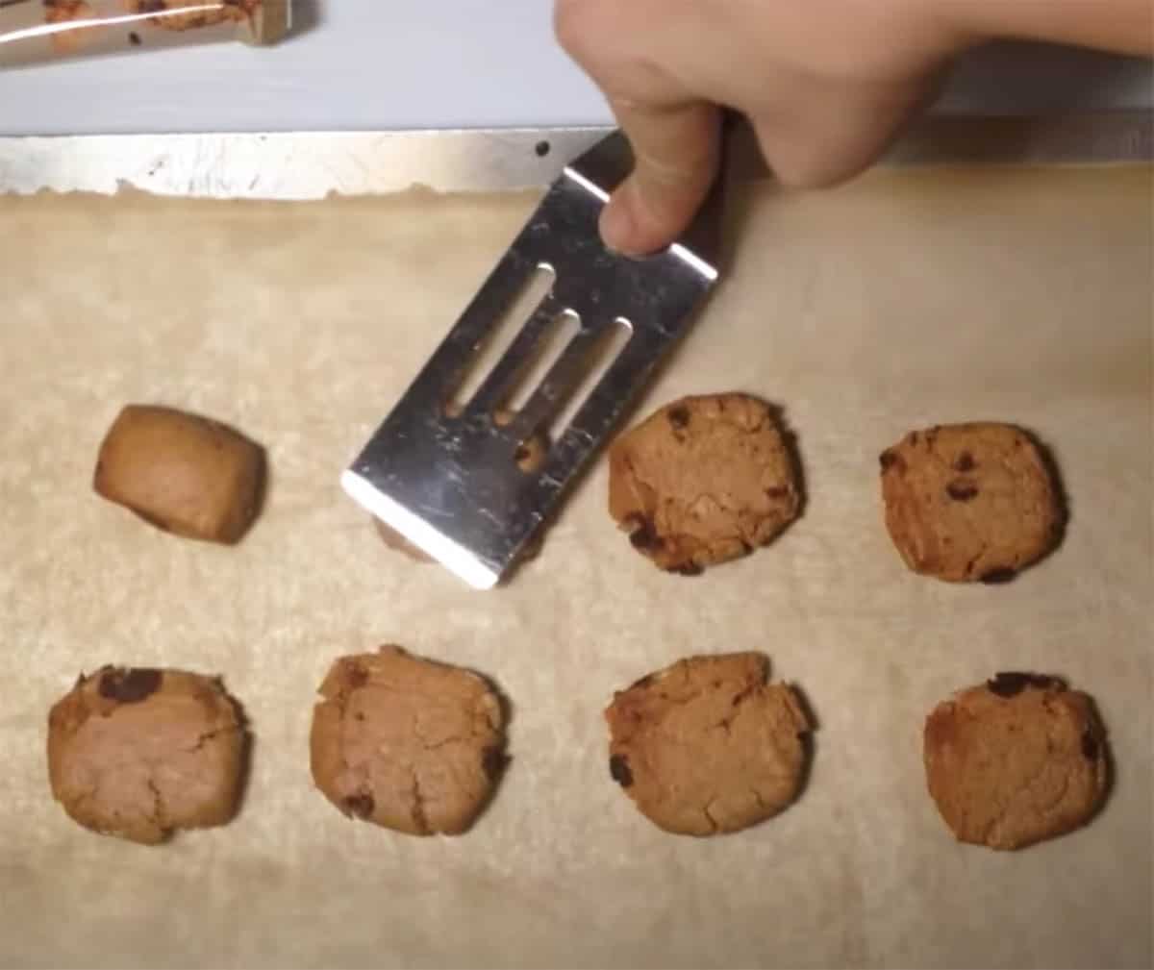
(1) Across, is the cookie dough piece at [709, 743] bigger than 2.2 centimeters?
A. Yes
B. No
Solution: A
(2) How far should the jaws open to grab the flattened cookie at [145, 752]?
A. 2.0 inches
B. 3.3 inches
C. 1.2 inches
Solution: A
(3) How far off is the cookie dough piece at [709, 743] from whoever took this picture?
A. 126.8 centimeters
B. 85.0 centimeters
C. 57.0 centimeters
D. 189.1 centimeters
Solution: C
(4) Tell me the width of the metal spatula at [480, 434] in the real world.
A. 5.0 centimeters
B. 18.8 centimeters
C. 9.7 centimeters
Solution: A
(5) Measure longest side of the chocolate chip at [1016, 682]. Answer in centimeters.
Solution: 1.8 centimeters
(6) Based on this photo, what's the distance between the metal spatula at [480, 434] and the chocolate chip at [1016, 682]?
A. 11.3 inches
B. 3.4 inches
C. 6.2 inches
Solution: C
